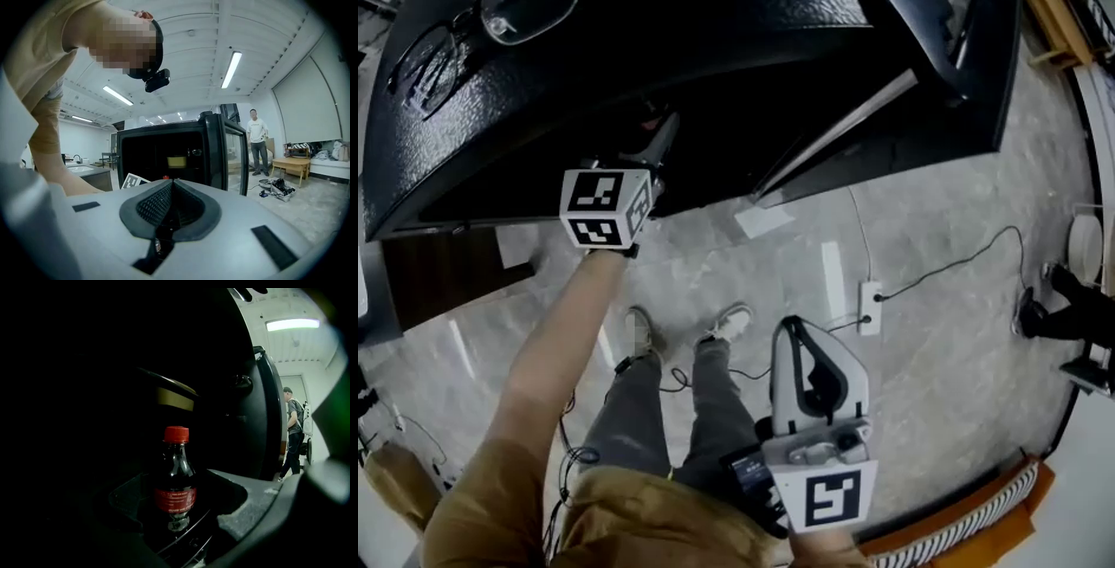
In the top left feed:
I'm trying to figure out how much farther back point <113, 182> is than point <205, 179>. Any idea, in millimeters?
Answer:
1792
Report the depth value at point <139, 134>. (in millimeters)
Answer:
301
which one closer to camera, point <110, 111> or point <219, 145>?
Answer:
point <219, 145>
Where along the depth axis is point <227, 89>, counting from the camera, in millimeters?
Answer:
2473
